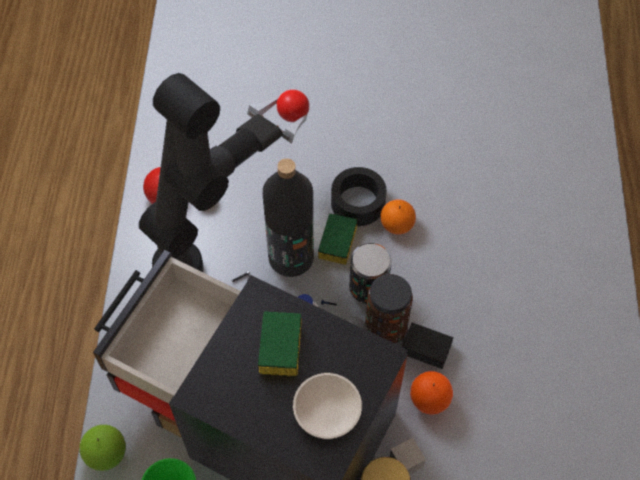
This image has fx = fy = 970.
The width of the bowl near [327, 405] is 10 cm.
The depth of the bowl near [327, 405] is 144 cm.
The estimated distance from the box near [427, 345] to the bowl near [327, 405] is 36 cm.
